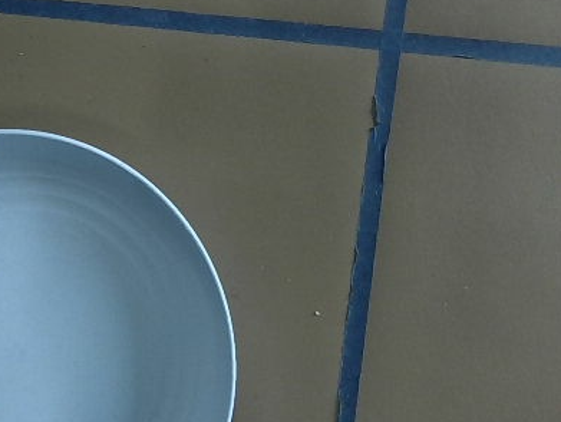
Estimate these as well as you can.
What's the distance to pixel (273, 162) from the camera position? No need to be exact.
14 in from the camera.
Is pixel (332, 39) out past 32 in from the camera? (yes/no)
No.
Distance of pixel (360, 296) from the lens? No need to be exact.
14 in.
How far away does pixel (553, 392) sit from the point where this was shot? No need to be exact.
Its depth is about 14 in.
